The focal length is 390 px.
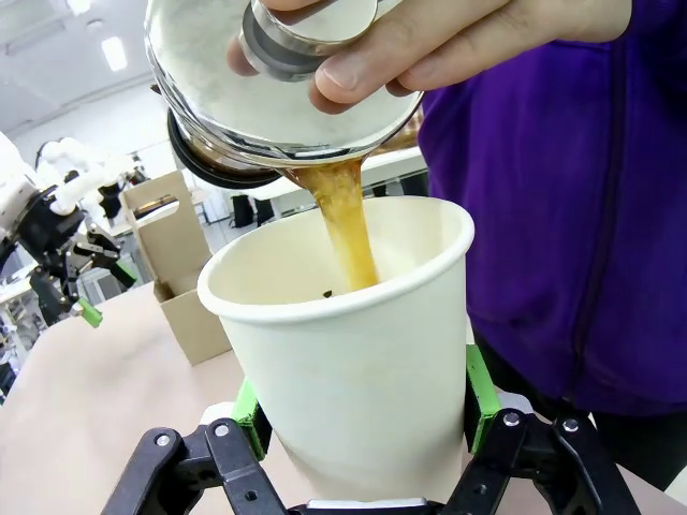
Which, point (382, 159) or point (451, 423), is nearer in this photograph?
point (451, 423)

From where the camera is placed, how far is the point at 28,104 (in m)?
3.510

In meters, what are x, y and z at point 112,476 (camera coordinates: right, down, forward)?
(-0.217, 0.198, 0.285)

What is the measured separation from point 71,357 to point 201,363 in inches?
12.26

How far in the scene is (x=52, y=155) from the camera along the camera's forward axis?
1.602 meters

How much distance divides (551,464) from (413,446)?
0.039 m

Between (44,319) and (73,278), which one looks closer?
(73,278)

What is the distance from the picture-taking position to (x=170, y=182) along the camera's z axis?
461 millimetres

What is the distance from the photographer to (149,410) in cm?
37.7

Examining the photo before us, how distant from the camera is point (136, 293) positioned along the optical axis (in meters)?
0.775

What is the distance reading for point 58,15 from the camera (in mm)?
1904

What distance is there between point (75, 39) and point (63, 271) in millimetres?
3661

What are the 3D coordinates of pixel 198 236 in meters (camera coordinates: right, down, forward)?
(-0.192, -0.039, 0.494)

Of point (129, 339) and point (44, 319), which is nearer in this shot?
point (129, 339)

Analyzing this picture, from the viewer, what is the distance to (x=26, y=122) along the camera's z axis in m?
4.113

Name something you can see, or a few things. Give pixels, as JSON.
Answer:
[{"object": "cup", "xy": [354, 343]}]

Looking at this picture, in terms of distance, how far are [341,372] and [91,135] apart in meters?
6.548

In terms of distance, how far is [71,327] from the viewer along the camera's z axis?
2.226 feet
